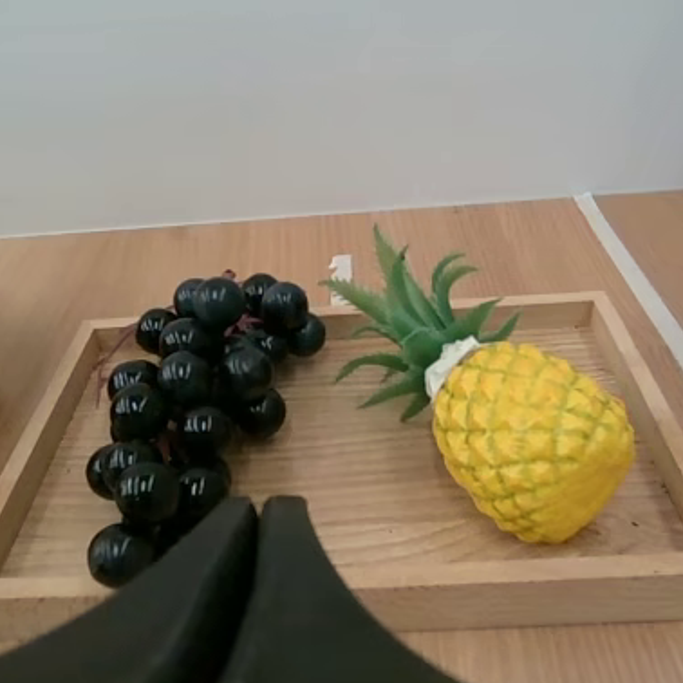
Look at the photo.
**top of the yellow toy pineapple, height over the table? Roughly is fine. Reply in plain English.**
It reaches 7 cm.

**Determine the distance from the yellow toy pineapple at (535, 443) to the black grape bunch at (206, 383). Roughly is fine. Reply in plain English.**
Roughly 12 cm.

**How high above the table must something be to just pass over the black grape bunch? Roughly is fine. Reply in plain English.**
It reaches 7 cm.

